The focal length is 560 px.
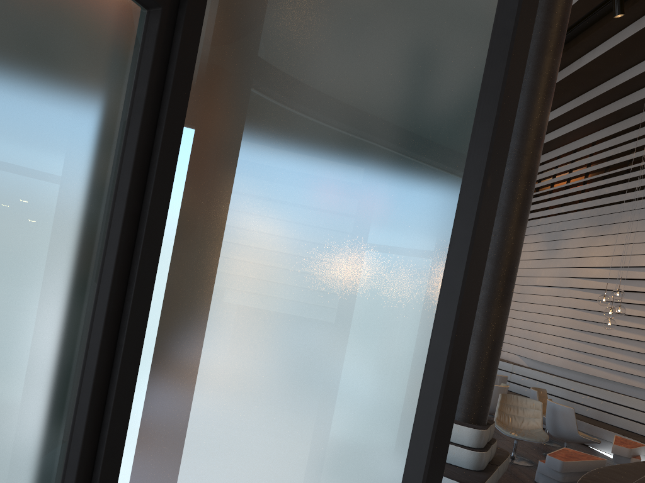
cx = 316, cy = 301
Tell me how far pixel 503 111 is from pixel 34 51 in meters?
0.52

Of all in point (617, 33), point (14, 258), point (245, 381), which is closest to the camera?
point (14, 258)

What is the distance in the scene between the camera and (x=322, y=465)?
0.71 metres

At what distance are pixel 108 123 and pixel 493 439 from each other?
539 centimetres

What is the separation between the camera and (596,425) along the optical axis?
8687mm

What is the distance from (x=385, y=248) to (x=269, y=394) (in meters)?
0.26

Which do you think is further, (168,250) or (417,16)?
(168,250)

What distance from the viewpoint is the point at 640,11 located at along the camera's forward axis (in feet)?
23.5

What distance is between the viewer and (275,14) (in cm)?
81

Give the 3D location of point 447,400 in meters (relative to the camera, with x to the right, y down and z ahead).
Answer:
(0.15, 0.11, 0.61)

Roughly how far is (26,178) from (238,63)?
0.36 meters

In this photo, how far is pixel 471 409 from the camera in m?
5.08

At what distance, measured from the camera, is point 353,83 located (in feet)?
2.41

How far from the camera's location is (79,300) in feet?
2.43

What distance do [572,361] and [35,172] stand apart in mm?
10384

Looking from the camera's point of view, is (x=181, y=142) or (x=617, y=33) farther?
(x=617, y=33)

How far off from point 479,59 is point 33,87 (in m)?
0.51

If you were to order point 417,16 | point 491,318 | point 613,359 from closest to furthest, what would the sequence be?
point 417,16
point 491,318
point 613,359

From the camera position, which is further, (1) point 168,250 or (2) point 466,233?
(1) point 168,250

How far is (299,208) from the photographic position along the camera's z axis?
76 centimetres

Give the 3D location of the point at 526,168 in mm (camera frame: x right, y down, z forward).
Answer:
(1897, -1204, 5011)

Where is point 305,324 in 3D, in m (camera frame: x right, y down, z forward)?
(-0.01, 0.03, 0.75)

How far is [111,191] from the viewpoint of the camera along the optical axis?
29.7 inches
